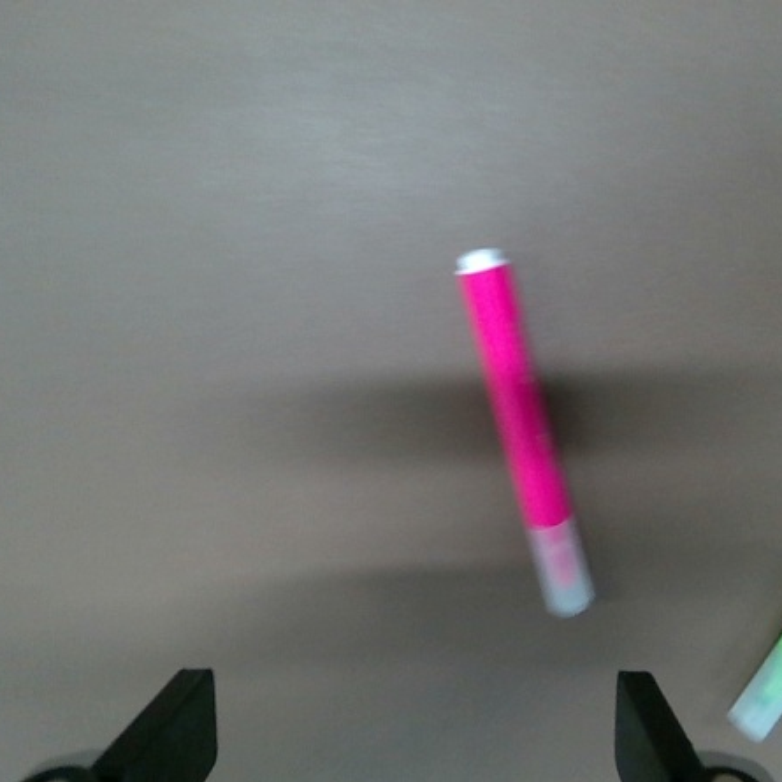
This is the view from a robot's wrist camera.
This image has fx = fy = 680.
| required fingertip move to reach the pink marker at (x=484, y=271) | Right 2 centimeters, then up 11 centimeters, then forward 6 centimeters |
